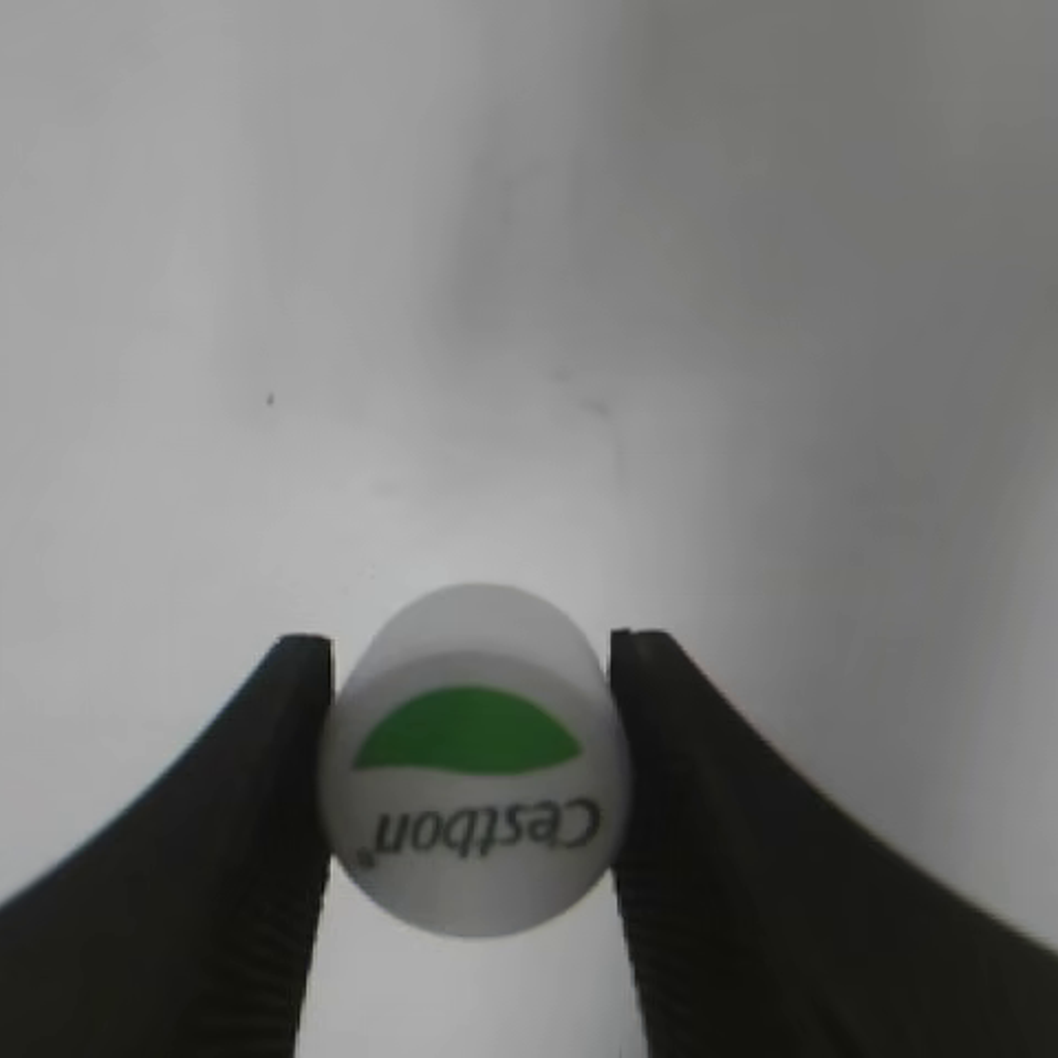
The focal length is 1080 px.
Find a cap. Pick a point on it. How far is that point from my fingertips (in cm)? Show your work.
Where the fingertips would meet: pixel (475, 715), depth: about 12.1 cm
Cap: pixel (474, 761), depth: about 10.2 cm
Ahead = object depth - fingertip depth = 10.2 - 12.1 = -1.9 cm
Right of the fingertips: about 0.0 cm
Down from the fingertips: about 0.0 cm
Straight-line distance = sqrt(ahead^2 + right^2 + down^2) = sqrt((-1.9)^2 + 0.0^2 + 0.0^2) = 1.9 cm
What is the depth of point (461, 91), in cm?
17.9
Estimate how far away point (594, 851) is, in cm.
10.5
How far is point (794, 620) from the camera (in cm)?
19.4
